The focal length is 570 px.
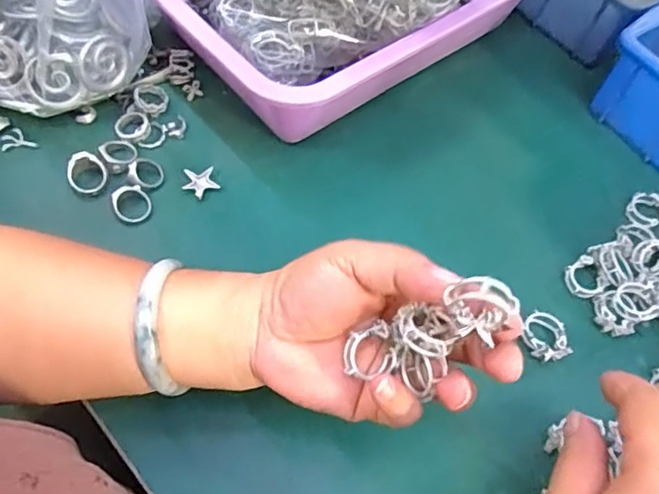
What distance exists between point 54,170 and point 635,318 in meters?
0.383

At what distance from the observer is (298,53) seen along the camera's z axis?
37.1 cm

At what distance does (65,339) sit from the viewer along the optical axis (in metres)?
0.271

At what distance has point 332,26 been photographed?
14.58 inches

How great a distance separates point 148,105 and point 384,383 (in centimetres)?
27.8

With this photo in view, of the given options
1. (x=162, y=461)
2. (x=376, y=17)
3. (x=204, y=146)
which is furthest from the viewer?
(x=204, y=146)

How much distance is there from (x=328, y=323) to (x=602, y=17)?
36.3 cm

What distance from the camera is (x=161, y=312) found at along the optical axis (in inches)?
10.63

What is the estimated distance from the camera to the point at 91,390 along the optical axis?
0.287m

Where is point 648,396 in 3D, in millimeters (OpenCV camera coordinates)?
(127, 60, 228)

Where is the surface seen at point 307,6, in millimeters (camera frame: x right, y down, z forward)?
(-14, -153, 364)

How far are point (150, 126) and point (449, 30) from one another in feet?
0.708

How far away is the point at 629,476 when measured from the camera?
204mm

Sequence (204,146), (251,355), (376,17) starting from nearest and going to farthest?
(251,355) < (376,17) < (204,146)

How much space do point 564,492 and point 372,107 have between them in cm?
30.2

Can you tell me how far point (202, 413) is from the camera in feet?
1.044

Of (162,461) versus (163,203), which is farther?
(163,203)

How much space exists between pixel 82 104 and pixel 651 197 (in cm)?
40.8

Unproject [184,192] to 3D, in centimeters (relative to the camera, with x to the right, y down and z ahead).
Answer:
(-9.7, -3.7, 38.4)

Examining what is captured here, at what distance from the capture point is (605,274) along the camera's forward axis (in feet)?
1.234

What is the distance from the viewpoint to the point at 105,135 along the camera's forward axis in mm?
397

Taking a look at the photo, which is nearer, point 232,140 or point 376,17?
point 376,17

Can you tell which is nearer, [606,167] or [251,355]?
[251,355]
